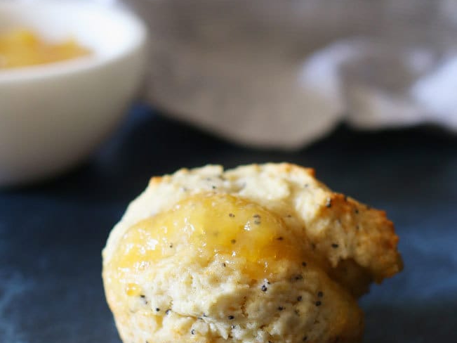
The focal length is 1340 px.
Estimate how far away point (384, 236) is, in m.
0.38
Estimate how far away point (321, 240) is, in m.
0.38
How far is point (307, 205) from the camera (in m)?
0.39
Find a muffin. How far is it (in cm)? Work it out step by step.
Position in the image: (243, 287)
Edge pixels: (113, 314), (396, 252)
Span in the image = √((396 - 113)² + (314 - 252)²) = 290 px
Actual span ≈ 8.1 cm
Depth = focal length × actual span / span in the image = 1340 × 8.1 / 290 = 37.4 cm
